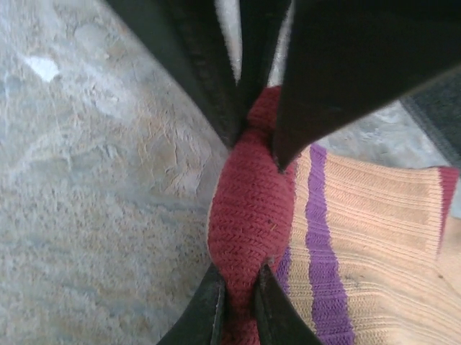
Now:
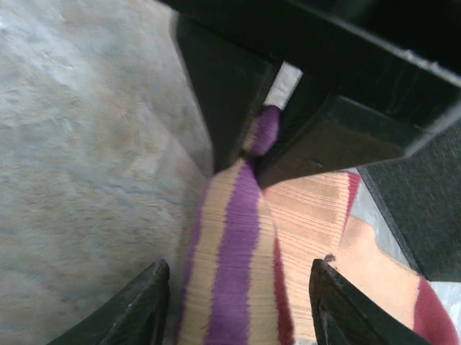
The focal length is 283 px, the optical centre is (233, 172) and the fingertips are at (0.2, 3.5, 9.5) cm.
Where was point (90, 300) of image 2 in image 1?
[134, 315]
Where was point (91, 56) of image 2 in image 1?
[132, 84]
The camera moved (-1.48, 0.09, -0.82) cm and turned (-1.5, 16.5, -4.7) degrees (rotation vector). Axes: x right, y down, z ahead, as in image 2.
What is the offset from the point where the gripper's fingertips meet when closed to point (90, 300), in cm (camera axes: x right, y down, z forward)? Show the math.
Same point in image 1: (134, 315)
Lens distortion: small
With the camera's turn undone = (134, 315) rotated by (1.5, -16.5, 4.7) degrees = (17, 315)
Disparity in x = 17 - 90 = -73 px
Pixels from centre = 17 - 233 = -216 px
Depth = (focal length * move right - pixels from centre * move ahead) / disparity = (283 * (-1.48) - (-216) * (-0.82)) / (-73) = (-418.84 - 177.12) / (-73) = -595.96 / (-73) = 8.2 cm
Right of the camera = (x - centre x) * depth / focal length = (90 - 233) * 8.2 / 283 = -4.1 cm
Down from the camera = (y - centre y) * depth / focal length = (300 - 172) * 8.2 / 283 = 3.7 cm
From the fingertips = (right, down, depth) - fingertips = (-4.1, 3.7, 8.2) - (0.2, 3.5, 9.5) = (-4.3, 0.2, -1.3) cm
Between the fingers? maybe
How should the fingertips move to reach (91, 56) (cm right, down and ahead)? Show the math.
Same point in image 1: (132, 84)
Lens distortion: small
With the camera's turn undone = (132, 84) rotated by (1.5, -16.5, 4.7) degrees = (35, 48)
Disparity in x = 35 - 91 = -56 px
Pixels from centre = 35 - 233 = -198 px
Depth = (focal length * move right - pixels from centre * move ahead) / disparity = (283 * (-1.48) - (-198) * (-0.82)) / (-56) = (-418.84 - 162.36) / (-56) = -581.2 / (-56) = 10.4 cm
Right of the camera: about -5.3 cm
Down from the camera: about -4.4 cm
From the fingertips = (right, down, depth) - fingertips = (-5.3, -4.4, 10.4) - (0.2, 3.5, 9.5) = (-5.5, -7.9, 0.9) cm
Between the fingers? no
